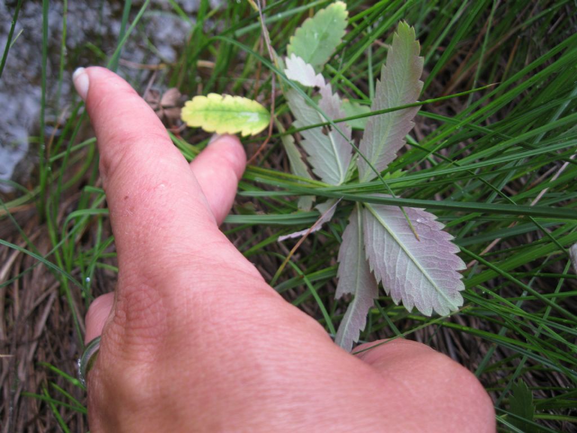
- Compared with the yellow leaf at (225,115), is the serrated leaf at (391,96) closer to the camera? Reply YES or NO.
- YES
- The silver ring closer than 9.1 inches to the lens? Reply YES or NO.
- YES
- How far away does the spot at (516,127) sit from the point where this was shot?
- 7.3 inches
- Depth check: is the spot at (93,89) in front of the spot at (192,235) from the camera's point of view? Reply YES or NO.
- NO
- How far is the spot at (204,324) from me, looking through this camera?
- 5.5 inches
